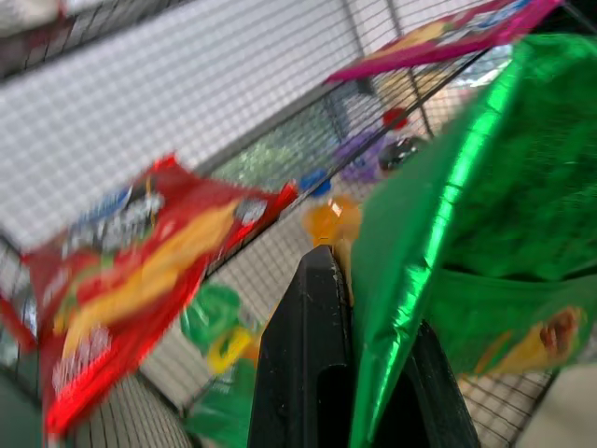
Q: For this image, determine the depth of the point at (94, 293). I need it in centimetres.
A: 19.2 centimetres
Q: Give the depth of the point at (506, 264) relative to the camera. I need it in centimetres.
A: 8.9 centimetres
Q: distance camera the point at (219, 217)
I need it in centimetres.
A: 20.8 centimetres
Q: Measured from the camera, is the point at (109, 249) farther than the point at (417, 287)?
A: yes
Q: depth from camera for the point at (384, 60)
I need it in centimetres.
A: 37.0 centimetres
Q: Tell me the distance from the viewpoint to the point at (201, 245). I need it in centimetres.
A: 19.1 centimetres
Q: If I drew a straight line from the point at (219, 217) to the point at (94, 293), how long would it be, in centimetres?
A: 7.6 centimetres
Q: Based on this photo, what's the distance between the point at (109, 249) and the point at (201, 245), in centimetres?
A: 7.8 centimetres
